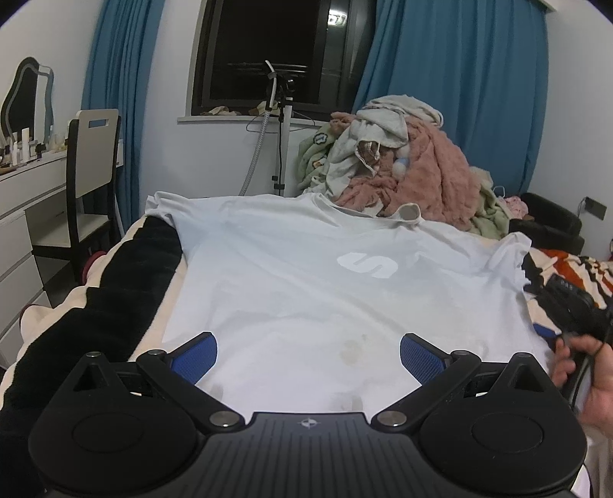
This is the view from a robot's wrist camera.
(1) Does the camera see pixel (282,380) at a greater distance than pixel (165,146)? Yes or no?
Solution: no
(2) Is pixel (422,38) farther from the camera than pixel (522,182)? Yes or no?
Solution: no
(3) Does pixel (144,296) sit beyond the 5.5 inches mark from the camera? Yes or no?
Solution: yes
(4) What's the straight distance from pixel (199,80) over to pixel (522,182)?
Solution: Looks like 90.7 inches.
(5) Pixel (71,279) is how far from the camera?
Solution: Estimated at 47.1 inches.
(6) depth of pixel (199,80)
Solution: Pixel (199,80) sits about 53.5 inches away.
(7) What's the 3D distance pixel (71,279) to pixel (422,38)?
Solution: About 96.0 inches.
